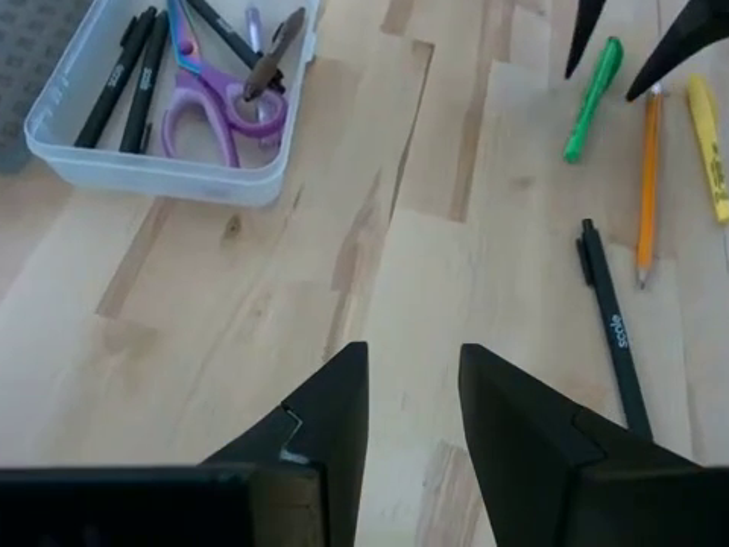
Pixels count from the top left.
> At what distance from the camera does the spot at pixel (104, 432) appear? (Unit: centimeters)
Approx. 21.8 centimeters
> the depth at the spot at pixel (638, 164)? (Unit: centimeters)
Approx. 33.2 centimeters
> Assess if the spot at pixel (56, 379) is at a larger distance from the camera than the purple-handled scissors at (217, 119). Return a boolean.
False
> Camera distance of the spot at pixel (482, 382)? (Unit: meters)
Approx. 0.087 meters
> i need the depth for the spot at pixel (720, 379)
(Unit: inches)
Approx. 10.3 inches
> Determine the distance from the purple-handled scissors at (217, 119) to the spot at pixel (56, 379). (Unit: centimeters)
Approx. 16.2 centimeters
